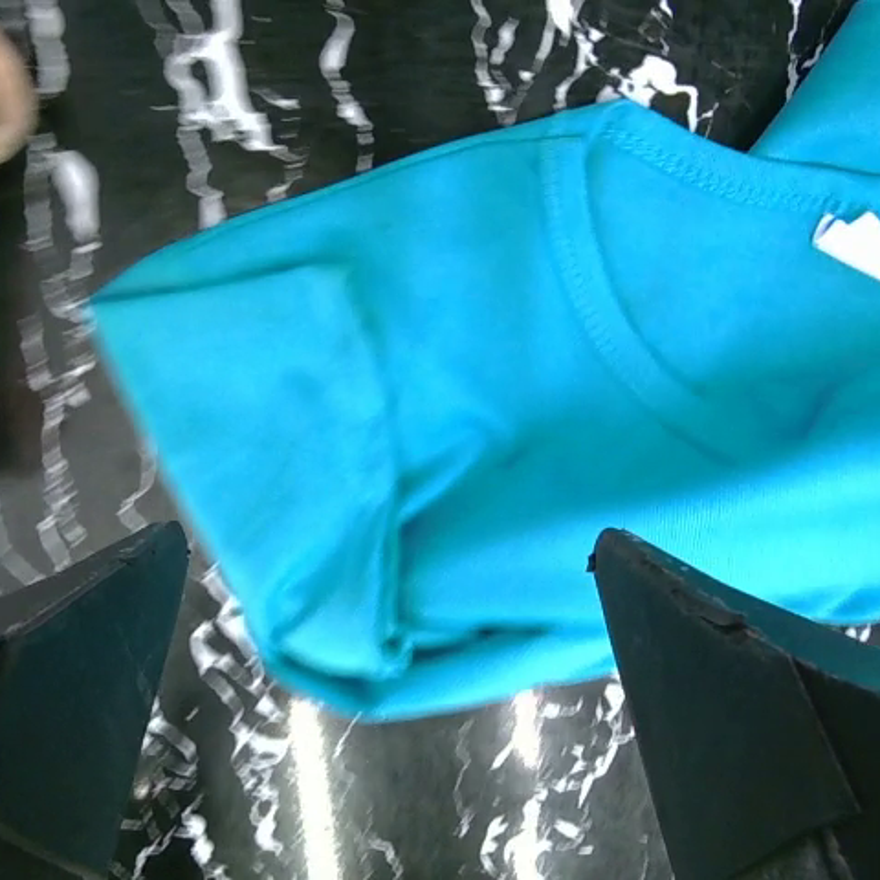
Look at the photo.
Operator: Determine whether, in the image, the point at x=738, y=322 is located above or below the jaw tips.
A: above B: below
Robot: A
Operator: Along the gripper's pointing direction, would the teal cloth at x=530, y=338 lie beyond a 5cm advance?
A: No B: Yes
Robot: B
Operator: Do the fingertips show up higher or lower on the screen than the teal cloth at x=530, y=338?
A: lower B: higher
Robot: A
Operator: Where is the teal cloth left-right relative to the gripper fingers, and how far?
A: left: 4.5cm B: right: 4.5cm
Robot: B
